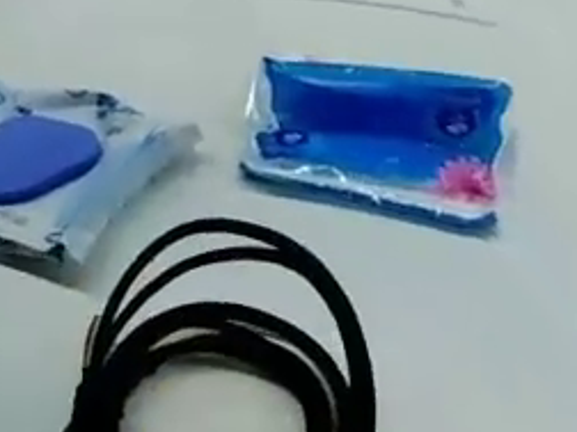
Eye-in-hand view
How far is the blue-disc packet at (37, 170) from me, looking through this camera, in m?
0.230 m
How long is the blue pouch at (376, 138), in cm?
13.3 cm
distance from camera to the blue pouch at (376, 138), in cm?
24.7 cm
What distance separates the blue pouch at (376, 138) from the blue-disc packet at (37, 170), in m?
0.192 m
